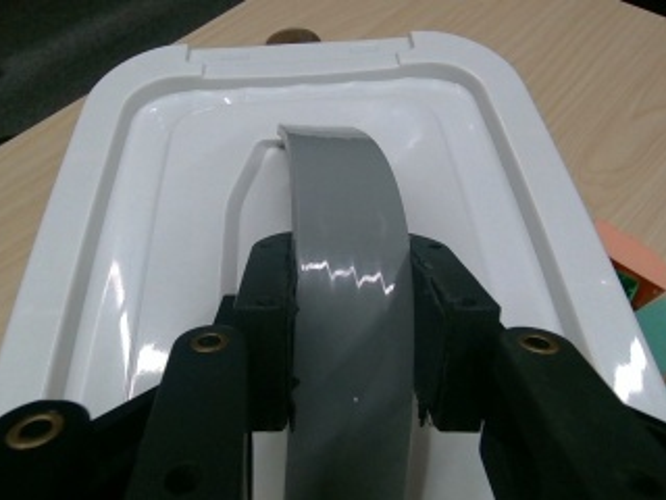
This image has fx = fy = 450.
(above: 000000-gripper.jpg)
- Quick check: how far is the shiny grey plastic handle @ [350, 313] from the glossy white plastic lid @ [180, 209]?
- approximately 12.5 centimetres
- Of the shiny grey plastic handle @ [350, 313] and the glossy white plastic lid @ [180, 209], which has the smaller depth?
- the shiny grey plastic handle
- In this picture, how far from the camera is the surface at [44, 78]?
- approximately 131.5 centimetres
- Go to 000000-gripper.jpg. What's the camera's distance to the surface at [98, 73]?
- approximately 133.0 centimetres
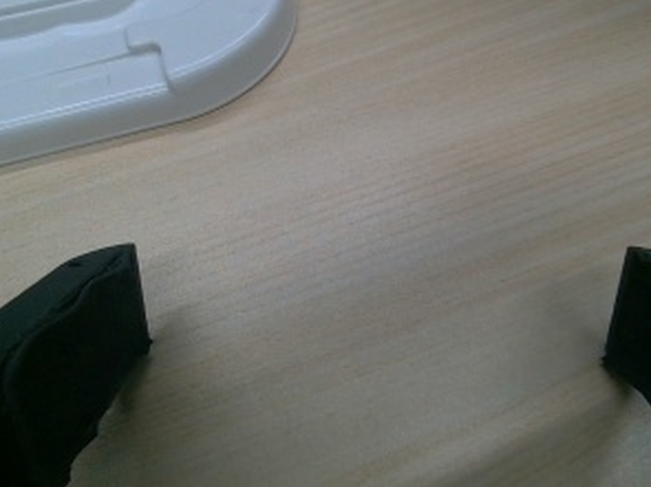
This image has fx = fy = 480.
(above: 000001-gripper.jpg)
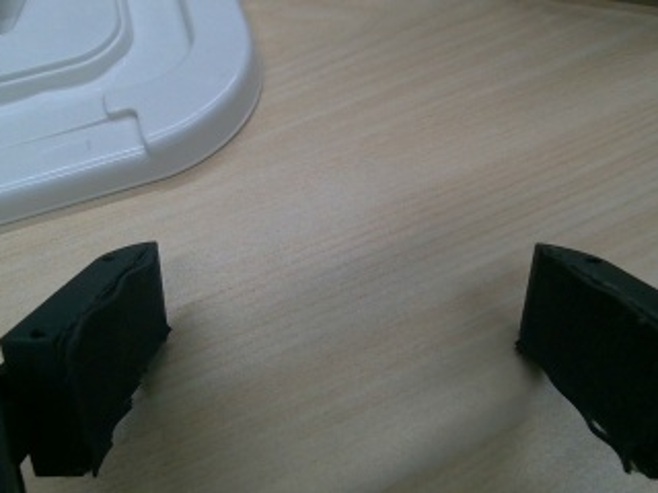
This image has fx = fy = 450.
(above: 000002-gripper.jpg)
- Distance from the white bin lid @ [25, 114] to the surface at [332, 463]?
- approximately 12.4 centimetres
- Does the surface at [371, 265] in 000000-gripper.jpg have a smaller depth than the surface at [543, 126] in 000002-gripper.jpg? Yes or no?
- yes
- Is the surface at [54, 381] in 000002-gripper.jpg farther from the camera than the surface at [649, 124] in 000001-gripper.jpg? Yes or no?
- no
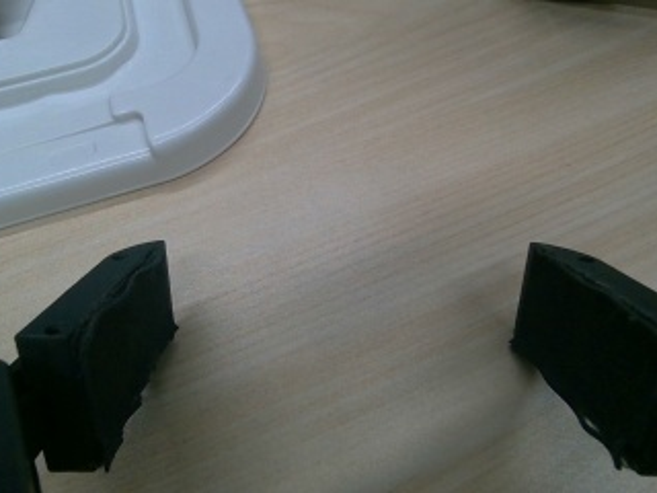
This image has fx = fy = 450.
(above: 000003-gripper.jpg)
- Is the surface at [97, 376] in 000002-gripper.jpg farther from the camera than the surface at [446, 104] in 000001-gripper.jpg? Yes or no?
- no
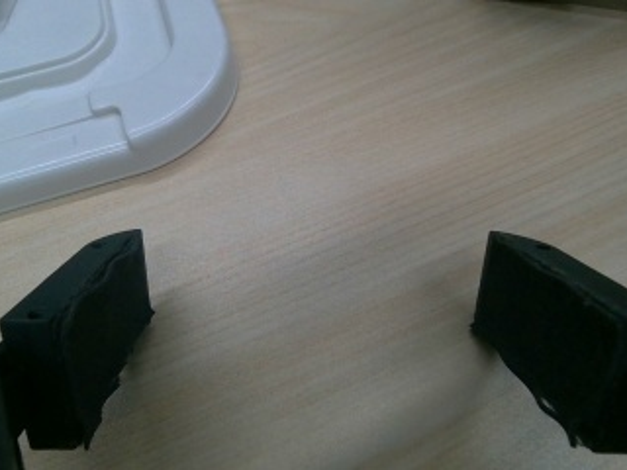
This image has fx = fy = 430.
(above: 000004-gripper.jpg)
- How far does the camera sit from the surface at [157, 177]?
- approximately 12.2 centimetres
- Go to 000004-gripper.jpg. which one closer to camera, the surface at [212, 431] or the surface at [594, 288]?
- the surface at [594, 288]
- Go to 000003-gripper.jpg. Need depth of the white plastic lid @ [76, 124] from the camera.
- approximately 12.0 centimetres
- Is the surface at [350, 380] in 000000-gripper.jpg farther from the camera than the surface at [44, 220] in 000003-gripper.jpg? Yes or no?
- no
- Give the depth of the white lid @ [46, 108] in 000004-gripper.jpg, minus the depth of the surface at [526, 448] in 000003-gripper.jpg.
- 2.0 centimetres
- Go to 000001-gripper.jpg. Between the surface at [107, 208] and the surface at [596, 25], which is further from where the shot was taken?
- the surface at [596, 25]
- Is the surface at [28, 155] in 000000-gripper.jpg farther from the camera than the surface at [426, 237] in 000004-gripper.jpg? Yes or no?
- yes
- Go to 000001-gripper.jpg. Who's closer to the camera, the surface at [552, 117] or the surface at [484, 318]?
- the surface at [484, 318]
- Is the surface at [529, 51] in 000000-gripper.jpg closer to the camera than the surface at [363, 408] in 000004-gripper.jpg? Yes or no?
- no
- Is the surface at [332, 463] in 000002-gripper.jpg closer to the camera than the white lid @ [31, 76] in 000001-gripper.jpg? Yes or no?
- yes
